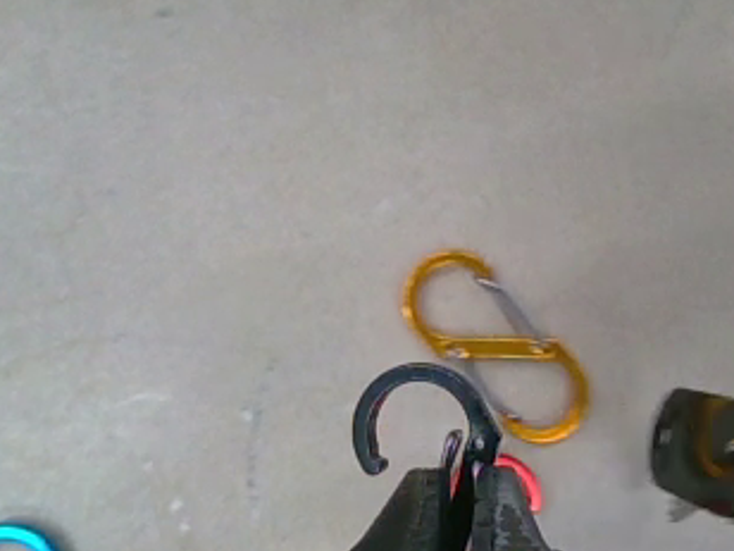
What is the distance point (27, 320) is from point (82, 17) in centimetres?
6.7

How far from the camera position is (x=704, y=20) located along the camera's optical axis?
0.704ft

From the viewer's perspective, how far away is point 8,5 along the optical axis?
216 mm

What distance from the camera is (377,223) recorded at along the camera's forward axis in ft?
0.70

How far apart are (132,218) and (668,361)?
125 mm

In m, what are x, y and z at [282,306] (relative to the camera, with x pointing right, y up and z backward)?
(-0.018, -0.007, -0.212)

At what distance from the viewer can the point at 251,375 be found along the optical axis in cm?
21.2

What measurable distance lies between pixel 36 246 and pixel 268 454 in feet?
0.22

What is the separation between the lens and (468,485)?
0.13 metres

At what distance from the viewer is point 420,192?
0.21 meters

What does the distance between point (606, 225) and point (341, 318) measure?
0.07 m

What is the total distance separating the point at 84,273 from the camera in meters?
0.21

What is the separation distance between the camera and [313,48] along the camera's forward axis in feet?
0.70

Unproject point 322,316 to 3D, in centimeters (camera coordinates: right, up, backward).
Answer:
(-0.9, -0.9, -21.2)
